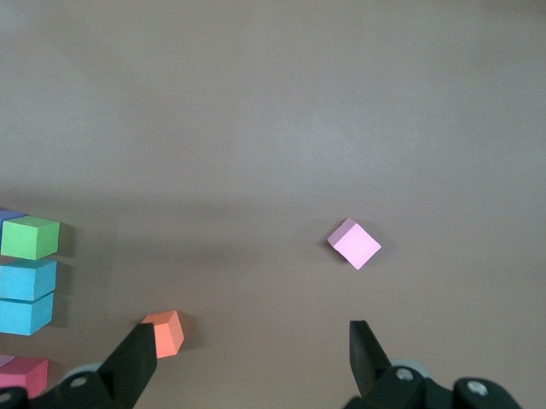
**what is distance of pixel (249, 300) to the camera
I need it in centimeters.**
64 centimeters.

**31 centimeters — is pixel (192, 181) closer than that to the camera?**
No.

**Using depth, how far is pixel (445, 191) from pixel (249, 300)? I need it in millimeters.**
430 millimeters.

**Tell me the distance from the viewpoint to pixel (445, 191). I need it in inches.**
25 inches.

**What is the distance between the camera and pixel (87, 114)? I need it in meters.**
0.60 meters.

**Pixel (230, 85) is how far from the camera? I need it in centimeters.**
60 centimeters.

